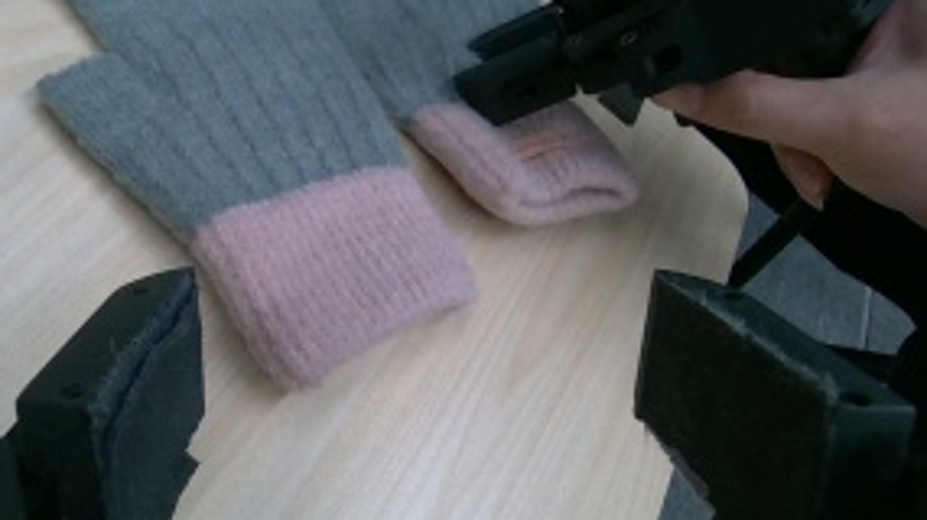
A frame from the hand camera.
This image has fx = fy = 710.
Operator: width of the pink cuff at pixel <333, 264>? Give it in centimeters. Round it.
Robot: 5 centimeters
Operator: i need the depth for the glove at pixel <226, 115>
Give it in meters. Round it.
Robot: 0.22 meters
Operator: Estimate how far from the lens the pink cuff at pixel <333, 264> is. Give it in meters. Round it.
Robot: 0.20 meters
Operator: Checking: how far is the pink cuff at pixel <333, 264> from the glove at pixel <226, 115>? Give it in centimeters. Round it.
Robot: 6 centimeters
